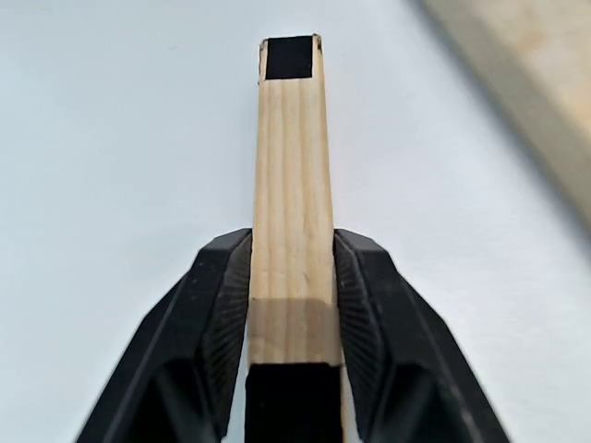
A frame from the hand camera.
### What's the range from the camera to the bar near [291, 166]? No need to be exact.
The bar near [291, 166] sits about 0.10 metres away.

### Check whether the distance from the camera to the spot at pixel [223, 219] exceeds 0.05 metres. (Y/N)
Y.

### Judge whether the spot at pixel [368, 290] lies more than 0.09 metres away from the camera. (Y/N)
N.

### Taking depth into account, what's the distance between the bar near [291, 166] and the spot at pixel [271, 350]? No need to be exact.
My estimate is 0.06 metres.

### So how far away from us is the spot at pixel [271, 350] in this picture? No need to be exact.
Looks like 0.08 metres.

